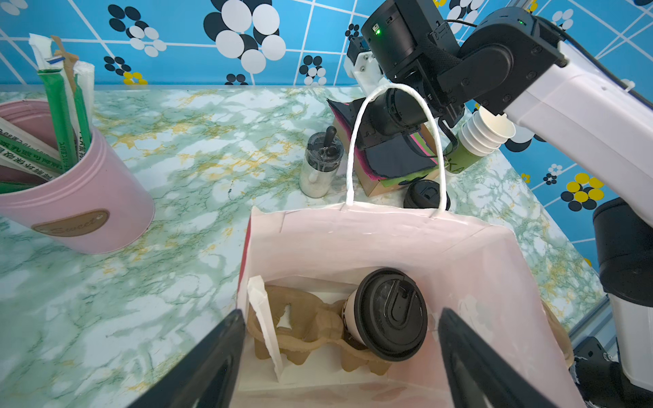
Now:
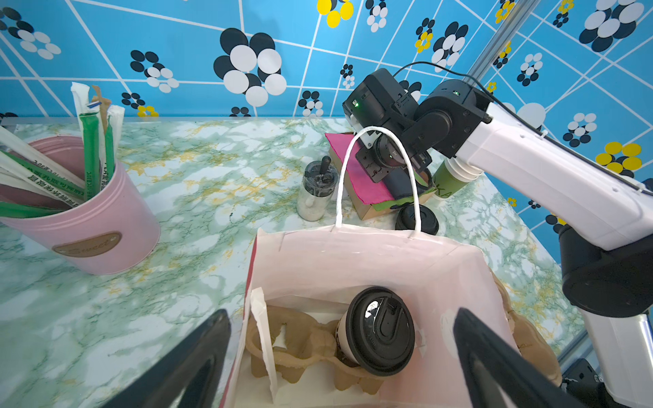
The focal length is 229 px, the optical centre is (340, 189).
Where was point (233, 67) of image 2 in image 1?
[225, 27]
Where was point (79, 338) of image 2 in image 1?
[74, 319]
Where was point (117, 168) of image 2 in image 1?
[95, 138]
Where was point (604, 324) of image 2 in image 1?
[639, 311]
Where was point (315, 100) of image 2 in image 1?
[318, 66]
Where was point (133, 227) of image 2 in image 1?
[122, 204]
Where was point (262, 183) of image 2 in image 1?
[262, 158]
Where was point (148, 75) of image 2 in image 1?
[131, 36]
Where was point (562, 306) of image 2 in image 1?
[573, 285]
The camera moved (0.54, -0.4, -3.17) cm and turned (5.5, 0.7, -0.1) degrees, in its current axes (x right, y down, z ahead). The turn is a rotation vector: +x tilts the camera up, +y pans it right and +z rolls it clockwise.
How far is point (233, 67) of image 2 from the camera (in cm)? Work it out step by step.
Same point in image 1: (225, 27)
Lens distortion: small, but non-square pixels can throw off triangulation
Depth: about 51.8 cm
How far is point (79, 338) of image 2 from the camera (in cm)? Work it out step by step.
Same point in image 1: (74, 319)
Lens distortion: small, but non-square pixels can throw off triangulation
Depth: about 29.0 cm
